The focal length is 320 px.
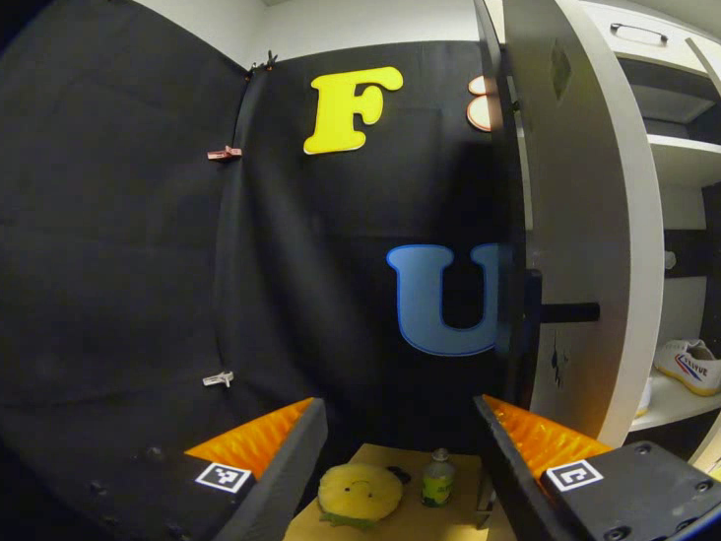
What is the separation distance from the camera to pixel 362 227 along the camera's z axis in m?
0.81

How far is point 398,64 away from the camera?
768 mm

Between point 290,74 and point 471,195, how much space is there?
0.77 meters

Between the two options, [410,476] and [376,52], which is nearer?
[410,476]

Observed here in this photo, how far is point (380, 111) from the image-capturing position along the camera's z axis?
78.5 centimetres

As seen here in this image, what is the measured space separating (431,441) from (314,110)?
1174 mm

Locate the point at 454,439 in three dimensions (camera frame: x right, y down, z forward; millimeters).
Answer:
(255, 567, 767)

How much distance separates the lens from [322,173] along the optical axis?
83.2 centimetres

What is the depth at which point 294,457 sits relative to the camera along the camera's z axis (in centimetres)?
9.8

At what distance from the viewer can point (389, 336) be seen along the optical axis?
80.7 centimetres

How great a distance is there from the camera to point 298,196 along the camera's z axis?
0.85 m

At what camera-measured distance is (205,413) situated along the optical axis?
71.9 centimetres

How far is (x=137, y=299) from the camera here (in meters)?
0.59

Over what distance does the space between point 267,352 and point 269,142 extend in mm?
697

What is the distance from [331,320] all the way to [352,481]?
1.558 feet

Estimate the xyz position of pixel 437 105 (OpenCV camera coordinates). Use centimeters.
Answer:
(20.4, -52.0, 74.6)

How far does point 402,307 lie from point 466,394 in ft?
1.07

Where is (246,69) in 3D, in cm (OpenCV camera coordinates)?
(-45.5, -83.0, 89.2)

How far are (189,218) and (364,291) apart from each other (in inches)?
20.39
